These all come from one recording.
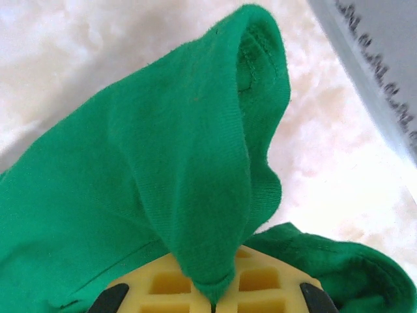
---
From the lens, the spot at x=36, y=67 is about 7.0 inches away.
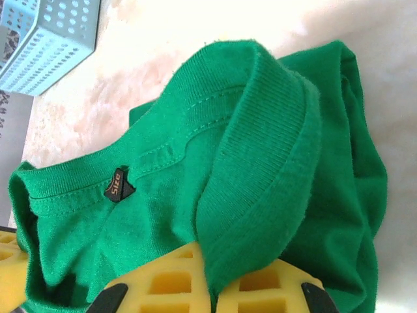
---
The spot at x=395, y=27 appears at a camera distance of 5.3 inches.
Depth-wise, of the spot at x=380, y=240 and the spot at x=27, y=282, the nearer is the spot at x=380, y=240.
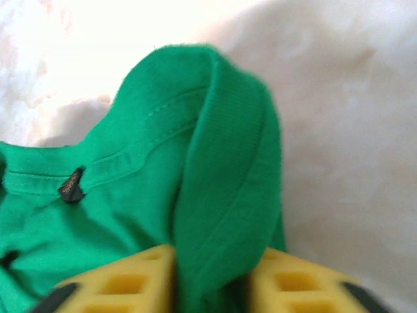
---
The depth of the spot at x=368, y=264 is 3.7 inches.
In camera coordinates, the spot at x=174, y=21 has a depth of 6.0 inches.
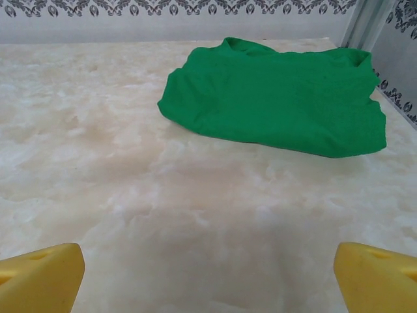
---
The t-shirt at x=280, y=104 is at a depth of 9.1 inches.
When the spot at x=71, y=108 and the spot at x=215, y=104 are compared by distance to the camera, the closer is the spot at x=215, y=104.
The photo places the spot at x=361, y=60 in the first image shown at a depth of 10.7 inches.
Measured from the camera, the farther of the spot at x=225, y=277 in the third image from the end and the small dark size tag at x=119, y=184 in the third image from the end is the small dark size tag at x=119, y=184 in the third image from the end.
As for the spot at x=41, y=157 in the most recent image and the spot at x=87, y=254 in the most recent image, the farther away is the spot at x=41, y=157 in the most recent image.
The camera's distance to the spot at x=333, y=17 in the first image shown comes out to 10.3 inches.
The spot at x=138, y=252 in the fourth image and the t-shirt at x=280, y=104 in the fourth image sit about 6.7 inches from each other.
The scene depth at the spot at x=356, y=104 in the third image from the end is 5.0 inches.
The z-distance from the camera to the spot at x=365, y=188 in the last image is 8.6 inches.
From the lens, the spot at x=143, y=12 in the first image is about 7.6 inches away.
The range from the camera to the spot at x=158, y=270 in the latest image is 6.6 inches.
